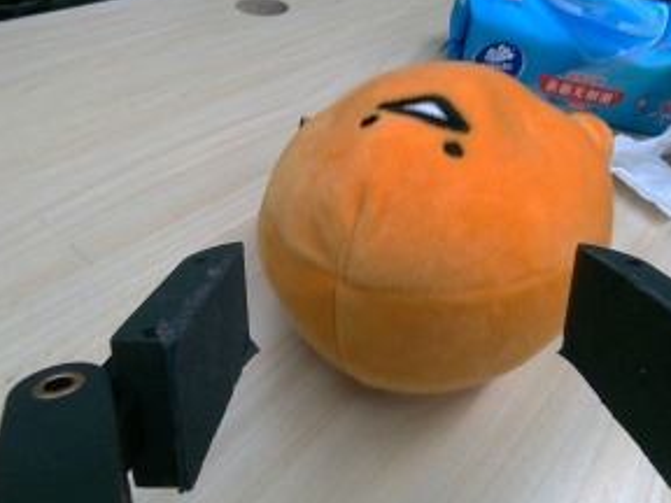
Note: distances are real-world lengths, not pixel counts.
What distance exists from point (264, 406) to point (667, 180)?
27.4cm

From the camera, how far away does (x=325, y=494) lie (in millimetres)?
169

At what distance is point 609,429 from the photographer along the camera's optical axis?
0.191 meters

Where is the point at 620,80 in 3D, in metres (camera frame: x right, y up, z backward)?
(0.196, 0.118, -0.333)

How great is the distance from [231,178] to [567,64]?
0.788 feet

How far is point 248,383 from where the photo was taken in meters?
0.197

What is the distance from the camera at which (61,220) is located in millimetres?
253

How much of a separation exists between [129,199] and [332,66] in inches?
8.01

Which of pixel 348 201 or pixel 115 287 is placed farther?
pixel 115 287

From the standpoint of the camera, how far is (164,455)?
2.81 inches

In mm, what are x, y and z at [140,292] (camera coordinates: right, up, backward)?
(-84, -18, -225)

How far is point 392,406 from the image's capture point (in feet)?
0.635

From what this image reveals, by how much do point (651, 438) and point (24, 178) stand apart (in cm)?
29.8

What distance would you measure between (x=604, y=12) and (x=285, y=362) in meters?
0.332

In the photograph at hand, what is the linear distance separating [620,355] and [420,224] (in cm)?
5.9

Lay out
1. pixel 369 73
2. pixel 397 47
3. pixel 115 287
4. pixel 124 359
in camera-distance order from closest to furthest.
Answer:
1. pixel 124 359
2. pixel 115 287
3. pixel 369 73
4. pixel 397 47

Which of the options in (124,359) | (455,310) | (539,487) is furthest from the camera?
(539,487)

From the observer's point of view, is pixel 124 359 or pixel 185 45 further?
pixel 185 45

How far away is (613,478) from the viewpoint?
0.178 metres

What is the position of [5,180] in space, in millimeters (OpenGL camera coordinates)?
(-172, 37, -270)

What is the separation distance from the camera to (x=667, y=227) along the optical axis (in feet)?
0.934

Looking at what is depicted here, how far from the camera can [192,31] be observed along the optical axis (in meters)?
0.421

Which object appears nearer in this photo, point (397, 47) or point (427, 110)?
point (427, 110)
